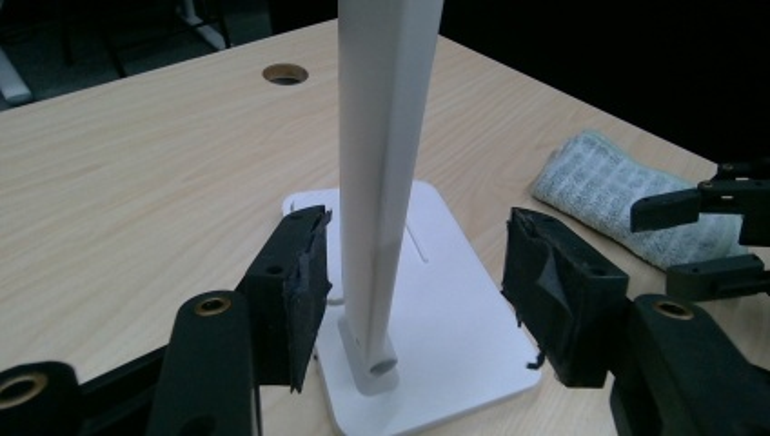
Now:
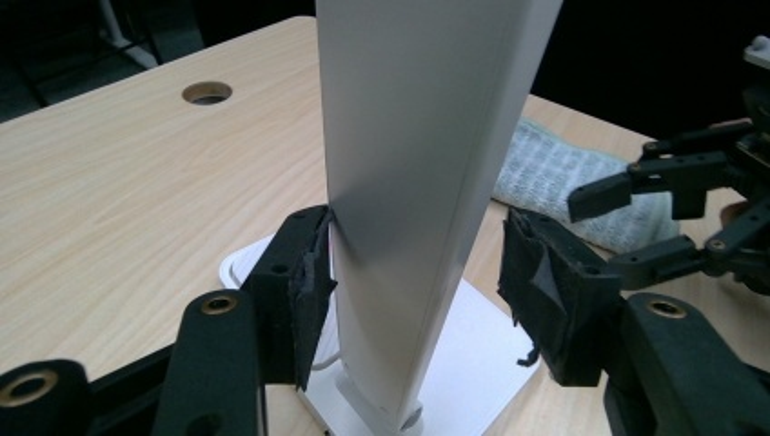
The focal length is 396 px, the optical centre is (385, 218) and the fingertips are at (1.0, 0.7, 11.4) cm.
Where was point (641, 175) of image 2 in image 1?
[713, 194]
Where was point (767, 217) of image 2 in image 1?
out of view
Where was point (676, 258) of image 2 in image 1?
[741, 275]
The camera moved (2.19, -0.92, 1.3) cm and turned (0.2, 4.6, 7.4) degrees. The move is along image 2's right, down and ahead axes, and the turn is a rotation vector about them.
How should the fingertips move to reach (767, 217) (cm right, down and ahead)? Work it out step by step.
Same point in image 1: out of view, so can't triangulate
Depth by eye ~ 19.1 cm
Right of the camera ~ 18.6 cm
Down from the camera ~ -0.1 cm
Offset = (right, down, depth) - fingertips = (18.6, -0.1, 19.1) - (1.0, 0.7, 11.4) = (17.6, -0.8, 7.7) cm
Between the fingers? no
